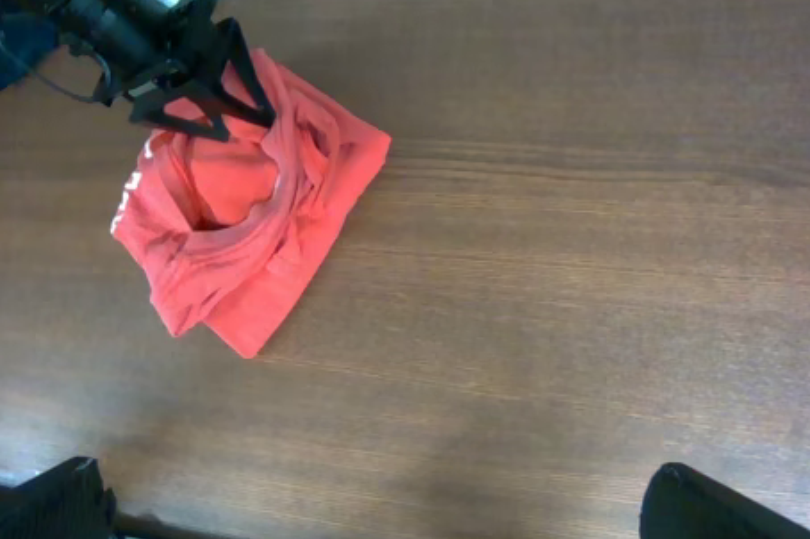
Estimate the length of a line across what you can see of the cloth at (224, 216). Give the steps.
Physical size: about 22.8 cm
Endpoints: (159, 314), (311, 88)
Size in pixels = sqrt((311 - 159)^2 + (314 - 88)^2) = 272 px
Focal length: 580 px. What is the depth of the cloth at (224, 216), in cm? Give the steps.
Distance from the camera = focal length * physical size / size in pixels = 580 * 22.8 / 272 = 48.6 cm
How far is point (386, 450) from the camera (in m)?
0.451
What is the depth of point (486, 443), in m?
0.435
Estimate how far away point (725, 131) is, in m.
0.447
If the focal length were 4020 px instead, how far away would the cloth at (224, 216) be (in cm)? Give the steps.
Distance from the camera = focal length * physical size / size in pixels = 4020 * 22.8 / 272 = 337.0 cm
